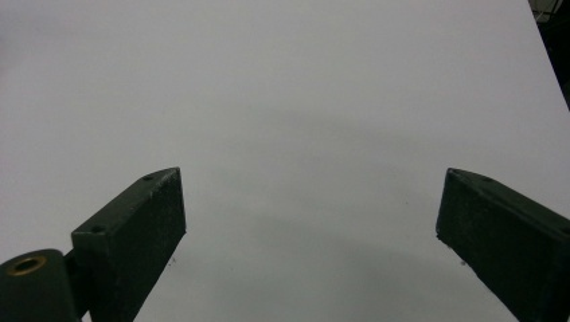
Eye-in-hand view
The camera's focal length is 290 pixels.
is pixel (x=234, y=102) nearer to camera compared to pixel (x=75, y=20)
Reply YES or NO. YES
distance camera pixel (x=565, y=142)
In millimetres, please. 161
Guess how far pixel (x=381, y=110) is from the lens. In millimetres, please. 173
